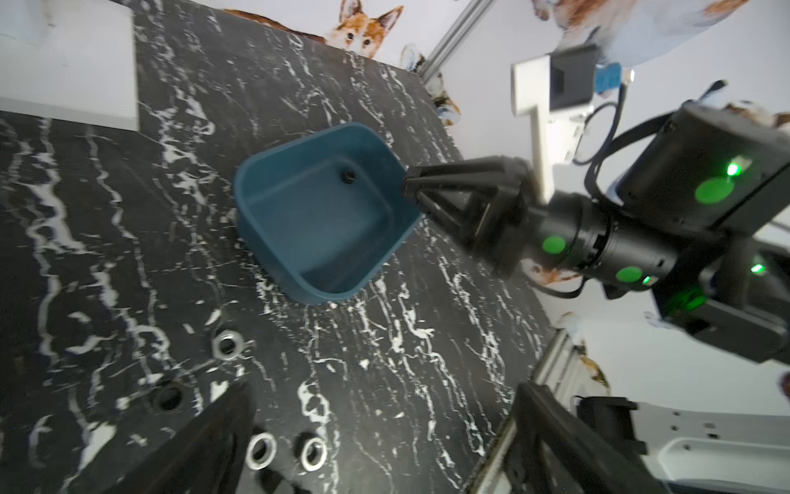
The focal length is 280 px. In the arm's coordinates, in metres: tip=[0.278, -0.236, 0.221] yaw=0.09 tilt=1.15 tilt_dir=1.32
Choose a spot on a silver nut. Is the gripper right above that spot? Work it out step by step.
Silver nut: at (261, 448)
Going straight down, the gripper lands at: (241, 415)
Error right in the picture ≈ 0.022 m
Error up in the picture ≈ -0.023 m
Picture right, in the arm's axes = (cos(yaw), sin(yaw)) = (cos(0.09), sin(0.09)) = (0.996, 0.090)
Picture up, in the arm's axes = (-sin(yaw), cos(yaw)) = (-0.090, 0.996)
Move = error right × picture right + error up × picture up = 0.022 × (0.996, 0.090) + (-0.023) × (-0.090, 0.996) = (0.024, -0.021) m
New position = tip + move = (0.278, -0.236) + (0.024, -0.021) = (0.302, -0.257) m
Length of the move = √(0.024² + (-0.021)²) = 0.032 m
Lined up (within 0.02 m)? 0.032 ≥ 0.02, so no
